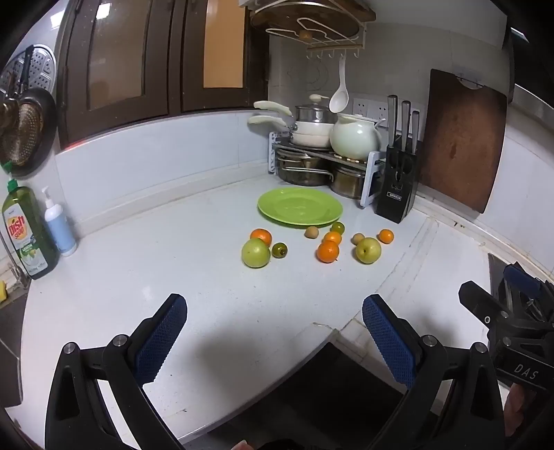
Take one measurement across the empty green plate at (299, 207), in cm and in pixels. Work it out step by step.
Physical span ≈ 22.3 cm
Edge pixels: (256, 204), (343, 209)
Span in pixels = sqrt((343 - 256)^2 + (209 - 204)^2) = 87 px
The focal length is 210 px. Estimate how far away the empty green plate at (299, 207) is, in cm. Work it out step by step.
Depth = focal length * physical span / span in pixels = 210 * 22.3 / 87 = 53.8 cm
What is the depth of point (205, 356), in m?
0.226
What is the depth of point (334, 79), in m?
0.586
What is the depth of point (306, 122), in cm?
63.0
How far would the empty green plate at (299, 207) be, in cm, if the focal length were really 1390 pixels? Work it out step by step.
Depth = focal length * physical span / span in pixels = 1390 * 22.3 / 87 = 356.3 cm
